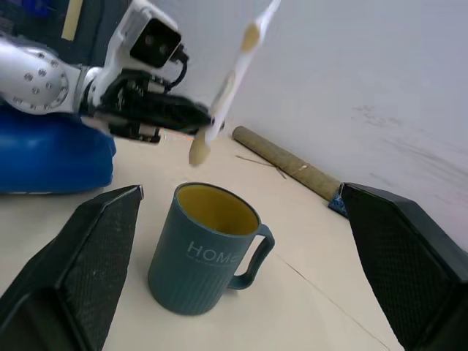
(1) How far is the toothbrush at <216, 111> from where the picture was taken?
Solution: 24.2 cm
(2) Determine whether the mug at <205, 257> is narrower than 6.1 cm. Yes or no?
Solution: no
(3) distance camera the mug at <205, 257>
Solution: 21.7 cm
